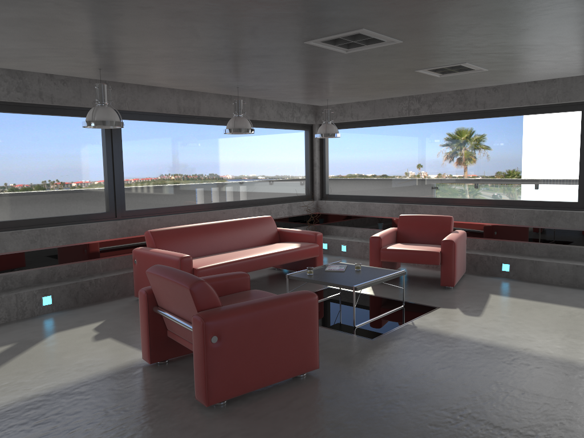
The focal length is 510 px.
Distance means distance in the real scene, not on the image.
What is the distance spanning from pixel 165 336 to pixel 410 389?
2.04 meters

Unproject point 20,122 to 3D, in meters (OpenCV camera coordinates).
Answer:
(-3.23, -1.15, 6.03)

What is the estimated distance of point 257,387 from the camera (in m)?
3.69

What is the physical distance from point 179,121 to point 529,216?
536 cm

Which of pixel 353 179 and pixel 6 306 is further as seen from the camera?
pixel 353 179

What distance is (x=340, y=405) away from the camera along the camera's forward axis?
3.52 meters

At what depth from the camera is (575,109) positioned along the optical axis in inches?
274

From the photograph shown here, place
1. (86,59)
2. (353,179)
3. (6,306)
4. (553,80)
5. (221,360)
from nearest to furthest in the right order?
(221,360) < (86,59) < (6,306) < (553,80) < (353,179)

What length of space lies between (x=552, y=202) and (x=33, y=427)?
6.91 m

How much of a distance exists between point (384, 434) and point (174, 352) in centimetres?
200

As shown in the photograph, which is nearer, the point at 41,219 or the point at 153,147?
the point at 41,219

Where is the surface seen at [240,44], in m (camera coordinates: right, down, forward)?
(-0.41, -1.40, 4.06)

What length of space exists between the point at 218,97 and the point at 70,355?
4.77 meters

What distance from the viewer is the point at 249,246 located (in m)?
7.48

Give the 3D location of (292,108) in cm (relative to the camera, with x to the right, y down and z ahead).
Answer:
(2, -204, 934)

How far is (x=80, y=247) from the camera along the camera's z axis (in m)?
6.50

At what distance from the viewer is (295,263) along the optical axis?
781 centimetres

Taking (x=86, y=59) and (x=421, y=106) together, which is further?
(x=421, y=106)

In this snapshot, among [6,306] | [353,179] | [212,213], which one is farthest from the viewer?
[353,179]

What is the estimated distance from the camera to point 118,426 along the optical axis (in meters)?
3.30

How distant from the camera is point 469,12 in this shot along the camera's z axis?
3290mm

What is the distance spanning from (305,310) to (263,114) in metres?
5.52

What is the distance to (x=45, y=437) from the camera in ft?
10.4
